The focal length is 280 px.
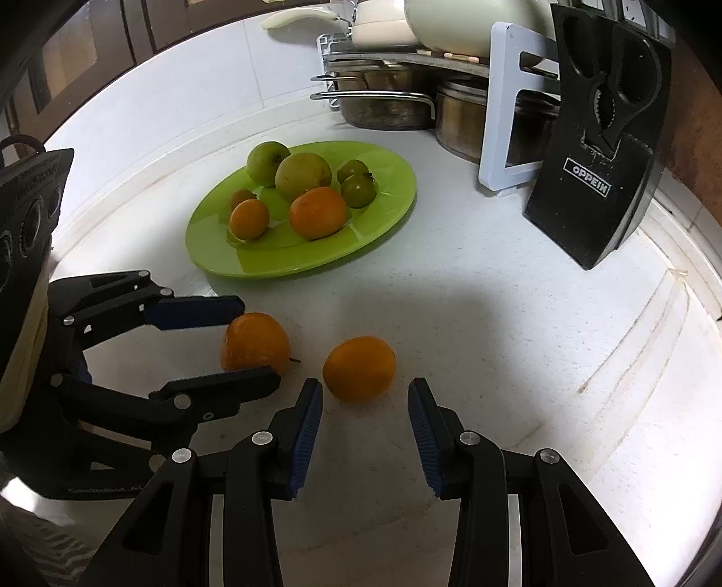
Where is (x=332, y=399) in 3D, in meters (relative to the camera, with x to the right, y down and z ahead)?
(-0.017, 0.047, 0.141)

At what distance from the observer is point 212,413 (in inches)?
3.88

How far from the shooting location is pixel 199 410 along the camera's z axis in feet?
0.298

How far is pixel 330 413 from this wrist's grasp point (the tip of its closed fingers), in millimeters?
27

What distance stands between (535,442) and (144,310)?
0.215m

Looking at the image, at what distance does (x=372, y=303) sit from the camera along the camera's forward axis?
0.174 m

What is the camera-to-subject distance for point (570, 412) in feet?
0.392

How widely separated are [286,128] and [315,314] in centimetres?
42.3

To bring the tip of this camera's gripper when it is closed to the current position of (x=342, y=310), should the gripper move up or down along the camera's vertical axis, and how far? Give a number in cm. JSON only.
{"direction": "up", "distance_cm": 3.6}

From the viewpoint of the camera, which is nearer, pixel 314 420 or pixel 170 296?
pixel 314 420

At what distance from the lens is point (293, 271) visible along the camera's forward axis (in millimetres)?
171

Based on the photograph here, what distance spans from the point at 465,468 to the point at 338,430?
0.078 metres

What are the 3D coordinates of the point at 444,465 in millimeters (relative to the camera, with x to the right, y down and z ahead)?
(23, 44, 69)

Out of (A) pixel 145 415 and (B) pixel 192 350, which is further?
(B) pixel 192 350

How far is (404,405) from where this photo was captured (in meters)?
0.136

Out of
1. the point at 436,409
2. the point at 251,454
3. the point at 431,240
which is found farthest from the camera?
the point at 431,240

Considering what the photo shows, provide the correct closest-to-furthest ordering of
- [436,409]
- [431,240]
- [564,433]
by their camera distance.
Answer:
[436,409]
[564,433]
[431,240]

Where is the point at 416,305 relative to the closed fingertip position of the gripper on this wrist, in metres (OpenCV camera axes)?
(0.030, -0.040, 0.041)

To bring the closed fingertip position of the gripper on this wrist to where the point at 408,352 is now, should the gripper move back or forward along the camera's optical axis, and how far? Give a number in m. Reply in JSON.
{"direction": "forward", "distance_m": 0.024}

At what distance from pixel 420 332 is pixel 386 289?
0.037m

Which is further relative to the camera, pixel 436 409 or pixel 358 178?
pixel 358 178

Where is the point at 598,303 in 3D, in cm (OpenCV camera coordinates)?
(17.7, -0.6, 15.7)

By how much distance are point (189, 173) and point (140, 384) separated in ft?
1.237

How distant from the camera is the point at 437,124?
28.8cm

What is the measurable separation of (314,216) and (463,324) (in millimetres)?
120

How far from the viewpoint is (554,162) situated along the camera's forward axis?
15.7 centimetres

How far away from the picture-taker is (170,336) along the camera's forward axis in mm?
173
